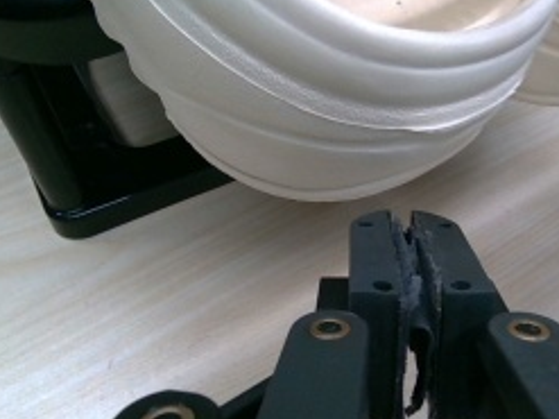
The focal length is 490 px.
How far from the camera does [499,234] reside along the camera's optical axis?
0.723 feet

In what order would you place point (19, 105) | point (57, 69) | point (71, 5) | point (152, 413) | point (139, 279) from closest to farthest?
point (152, 413) < point (71, 5) < point (19, 105) < point (139, 279) < point (57, 69)

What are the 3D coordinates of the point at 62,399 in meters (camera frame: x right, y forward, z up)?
(-0.074, 0.182, -0.066)

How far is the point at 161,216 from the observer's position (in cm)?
23.4

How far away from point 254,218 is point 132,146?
7.8cm

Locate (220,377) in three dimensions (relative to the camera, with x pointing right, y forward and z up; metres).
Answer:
(-0.021, 0.184, -0.062)

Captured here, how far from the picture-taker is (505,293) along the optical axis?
0.655 feet

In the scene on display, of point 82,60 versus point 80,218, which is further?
point 80,218

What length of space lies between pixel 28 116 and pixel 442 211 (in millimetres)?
174

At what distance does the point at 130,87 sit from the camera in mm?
295

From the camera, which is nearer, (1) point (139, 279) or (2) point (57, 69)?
(1) point (139, 279)

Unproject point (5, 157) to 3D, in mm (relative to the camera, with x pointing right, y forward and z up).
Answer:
(-130, 261, 25)

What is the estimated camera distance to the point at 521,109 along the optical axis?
0.280m

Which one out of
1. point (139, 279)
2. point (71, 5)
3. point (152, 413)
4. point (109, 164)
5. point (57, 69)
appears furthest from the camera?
point (57, 69)

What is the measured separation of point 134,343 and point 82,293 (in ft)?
0.107

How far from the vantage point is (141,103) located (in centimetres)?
28.6

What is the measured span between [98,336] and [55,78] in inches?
5.93

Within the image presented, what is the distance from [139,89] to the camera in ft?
0.965

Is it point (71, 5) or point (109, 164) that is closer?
point (71, 5)

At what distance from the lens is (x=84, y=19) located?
0.151 metres

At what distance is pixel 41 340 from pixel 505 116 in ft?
0.843

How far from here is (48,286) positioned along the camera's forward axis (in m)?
0.212

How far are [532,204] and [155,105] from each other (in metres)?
0.208
